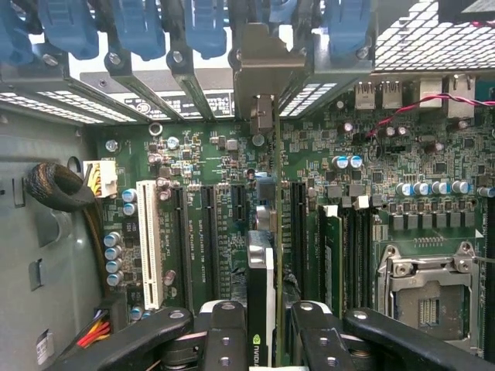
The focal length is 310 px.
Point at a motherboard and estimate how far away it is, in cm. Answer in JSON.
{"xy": [384, 208], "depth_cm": 21.6}
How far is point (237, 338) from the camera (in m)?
0.084
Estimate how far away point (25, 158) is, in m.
0.148
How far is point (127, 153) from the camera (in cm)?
20.7
